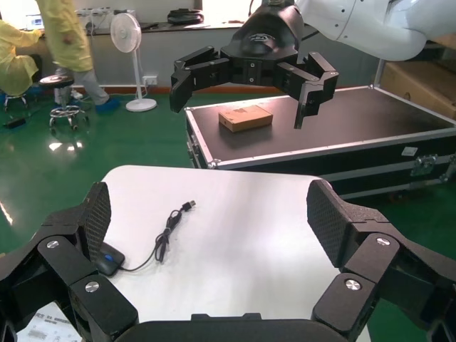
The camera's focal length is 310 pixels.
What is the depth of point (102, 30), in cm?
344.9
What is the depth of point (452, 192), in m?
1.913
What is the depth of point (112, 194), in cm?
76.0
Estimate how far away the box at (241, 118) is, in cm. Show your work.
Real size ≈ 26.3 cm
Edges: (221, 123), (269, 113)
Apparent size = √((269 − 221)² + (123 − 113)²) = 49 px
Distance from the camera = focal length × real size / apparent size = 310 × 26.3 / 49 = 166.4 cm
